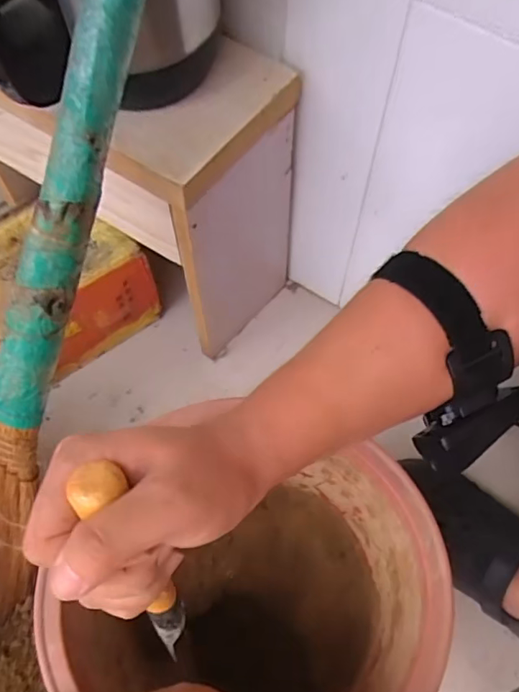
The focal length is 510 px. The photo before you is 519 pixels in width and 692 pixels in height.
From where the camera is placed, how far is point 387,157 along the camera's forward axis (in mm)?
498

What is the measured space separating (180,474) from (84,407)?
43.4 cm

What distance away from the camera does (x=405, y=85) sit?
44.2 cm

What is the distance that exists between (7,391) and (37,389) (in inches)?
0.84

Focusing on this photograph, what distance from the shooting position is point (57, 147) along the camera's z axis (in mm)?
351

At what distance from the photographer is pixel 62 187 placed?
35.7cm

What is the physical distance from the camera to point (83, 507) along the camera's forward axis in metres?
0.190

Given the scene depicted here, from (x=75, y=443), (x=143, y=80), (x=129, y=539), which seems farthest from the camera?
(x=143, y=80)

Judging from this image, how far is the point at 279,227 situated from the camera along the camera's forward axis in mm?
620

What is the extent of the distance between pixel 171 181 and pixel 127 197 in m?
0.085

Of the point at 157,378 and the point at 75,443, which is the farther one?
the point at 157,378

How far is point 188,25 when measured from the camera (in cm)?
43.0

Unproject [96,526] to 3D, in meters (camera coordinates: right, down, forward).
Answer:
(-0.061, 0.070, 0.181)

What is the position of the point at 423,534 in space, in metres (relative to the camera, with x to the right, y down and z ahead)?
(0.116, 0.137, 0.336)

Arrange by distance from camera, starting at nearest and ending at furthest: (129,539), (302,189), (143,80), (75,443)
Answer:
(129,539), (75,443), (143,80), (302,189)

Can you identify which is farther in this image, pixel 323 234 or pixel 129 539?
pixel 323 234

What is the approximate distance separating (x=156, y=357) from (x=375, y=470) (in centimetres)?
34.3

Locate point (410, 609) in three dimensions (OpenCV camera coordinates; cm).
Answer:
(10.7, 19.1, 32.7)

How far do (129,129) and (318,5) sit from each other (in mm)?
163

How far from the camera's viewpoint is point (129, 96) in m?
0.445

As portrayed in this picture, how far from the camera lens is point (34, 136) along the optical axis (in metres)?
0.511

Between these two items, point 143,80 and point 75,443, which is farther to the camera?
point 143,80

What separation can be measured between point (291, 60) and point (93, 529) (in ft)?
1.407
